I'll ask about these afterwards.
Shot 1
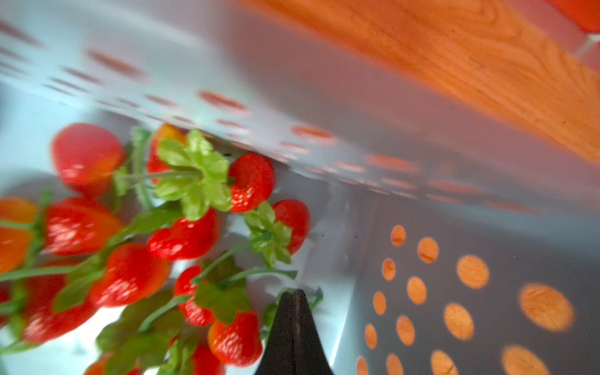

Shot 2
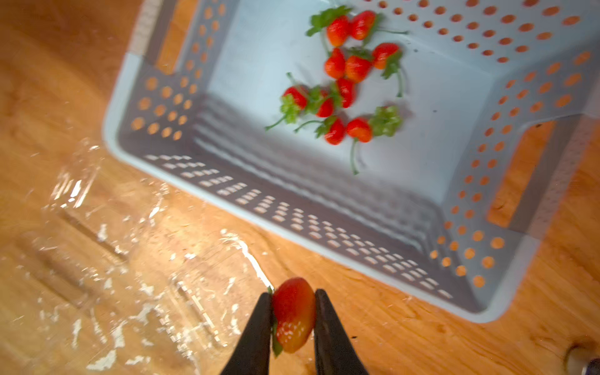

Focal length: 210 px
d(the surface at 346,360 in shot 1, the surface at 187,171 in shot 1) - 11 cm.
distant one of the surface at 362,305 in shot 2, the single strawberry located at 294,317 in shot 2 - The surface at 362,305 in shot 2.
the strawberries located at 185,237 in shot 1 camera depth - 8 cm.
